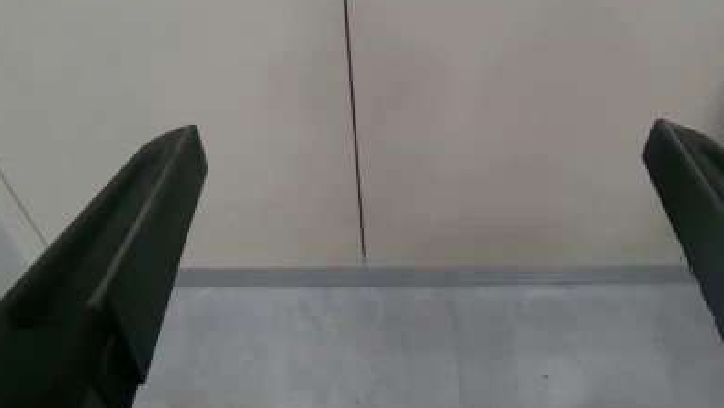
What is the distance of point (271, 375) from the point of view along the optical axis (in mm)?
807

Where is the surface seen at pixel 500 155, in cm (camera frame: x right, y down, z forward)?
(14.7, -5.2, 62.8)

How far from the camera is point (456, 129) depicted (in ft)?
1.985

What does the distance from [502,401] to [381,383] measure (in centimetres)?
15.7

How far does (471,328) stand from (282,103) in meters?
0.435

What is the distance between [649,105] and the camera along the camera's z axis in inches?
22.63

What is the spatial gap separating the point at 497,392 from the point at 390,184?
319 mm

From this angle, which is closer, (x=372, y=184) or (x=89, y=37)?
(x=89, y=37)

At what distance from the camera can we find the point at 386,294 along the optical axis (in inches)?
34.78

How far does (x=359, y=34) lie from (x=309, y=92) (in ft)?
0.269

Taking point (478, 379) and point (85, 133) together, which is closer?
point (85, 133)

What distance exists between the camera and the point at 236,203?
69.8 centimetres

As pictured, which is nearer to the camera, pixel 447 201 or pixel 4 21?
pixel 4 21

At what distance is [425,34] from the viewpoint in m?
0.526

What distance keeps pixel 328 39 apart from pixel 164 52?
15.2 centimetres

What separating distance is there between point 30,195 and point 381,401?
49.1 centimetres

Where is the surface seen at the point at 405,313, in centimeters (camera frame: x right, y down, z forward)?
(6.1, 15.4, 85.9)

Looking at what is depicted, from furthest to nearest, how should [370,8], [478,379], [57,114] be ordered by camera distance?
[478,379], [57,114], [370,8]

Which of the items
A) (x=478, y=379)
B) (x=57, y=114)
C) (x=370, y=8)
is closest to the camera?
(x=370, y=8)

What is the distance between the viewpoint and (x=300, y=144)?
0.627m

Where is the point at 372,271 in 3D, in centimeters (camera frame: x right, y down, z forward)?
(1.4, 9.6, 87.4)

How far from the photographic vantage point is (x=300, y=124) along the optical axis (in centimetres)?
60.6

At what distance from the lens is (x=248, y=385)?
0.801 m
